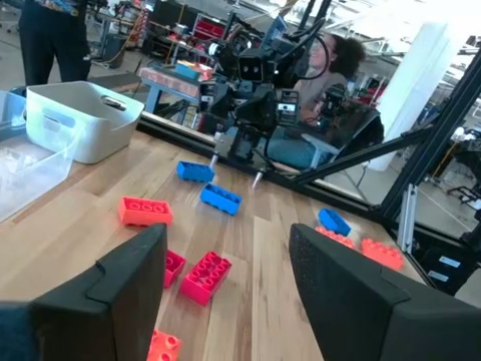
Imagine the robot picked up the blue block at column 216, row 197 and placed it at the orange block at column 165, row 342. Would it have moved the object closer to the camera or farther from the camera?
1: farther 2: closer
2: closer
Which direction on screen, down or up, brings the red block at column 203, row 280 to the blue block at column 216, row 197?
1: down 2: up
2: up
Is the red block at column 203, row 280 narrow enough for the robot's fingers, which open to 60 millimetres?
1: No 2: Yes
2: Yes
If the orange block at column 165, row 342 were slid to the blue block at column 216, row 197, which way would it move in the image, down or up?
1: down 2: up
2: up
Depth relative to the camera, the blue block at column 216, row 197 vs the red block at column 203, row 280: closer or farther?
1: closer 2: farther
2: farther
